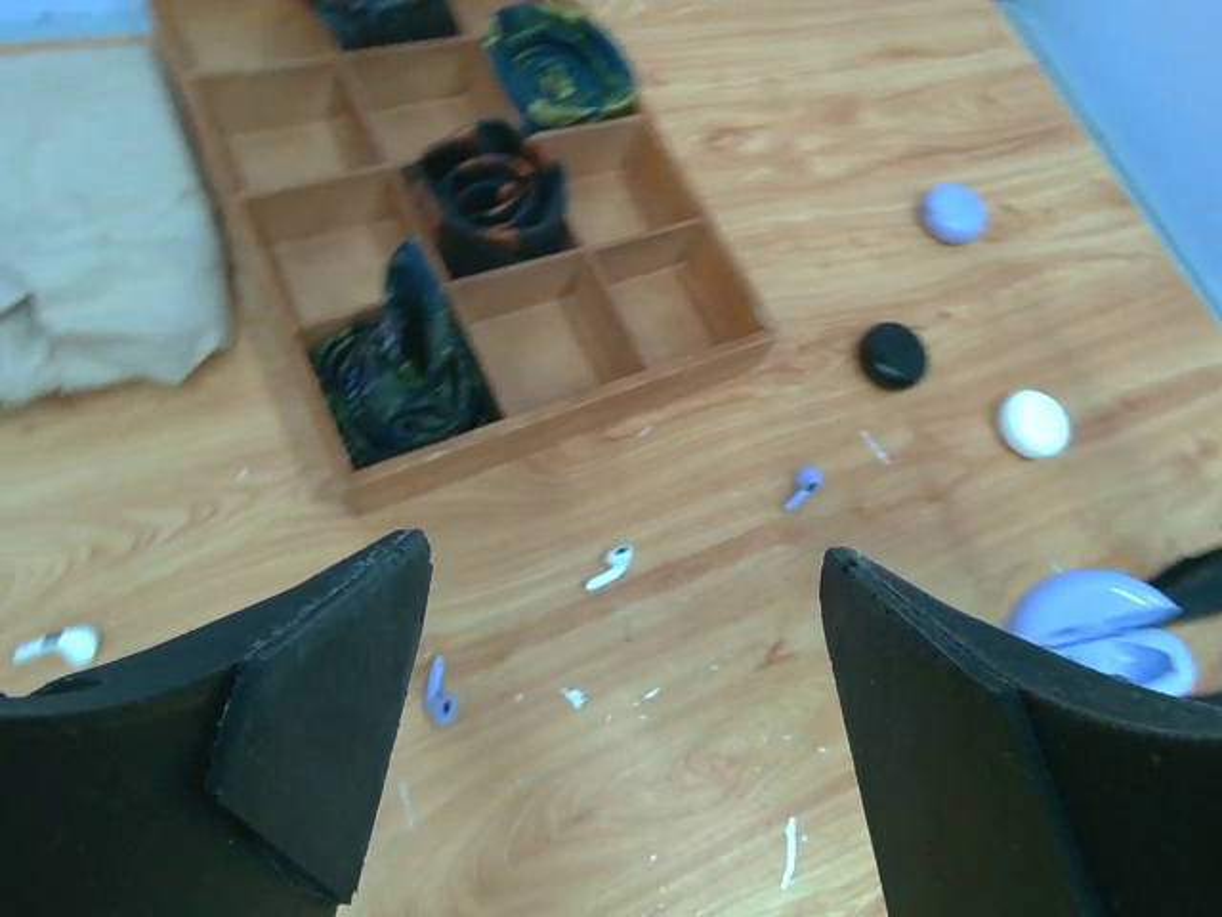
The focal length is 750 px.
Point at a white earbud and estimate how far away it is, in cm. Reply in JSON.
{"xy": [73, 644], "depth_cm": 33.2}
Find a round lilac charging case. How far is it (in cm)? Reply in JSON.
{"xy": [1093, 616], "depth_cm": 21.4}
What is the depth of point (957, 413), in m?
0.516
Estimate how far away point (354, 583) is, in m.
0.114
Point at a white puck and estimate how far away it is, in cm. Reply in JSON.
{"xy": [1033, 421], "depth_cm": 50.6}
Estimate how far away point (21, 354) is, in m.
0.336
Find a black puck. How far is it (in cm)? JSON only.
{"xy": [892, 358], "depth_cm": 49.5}
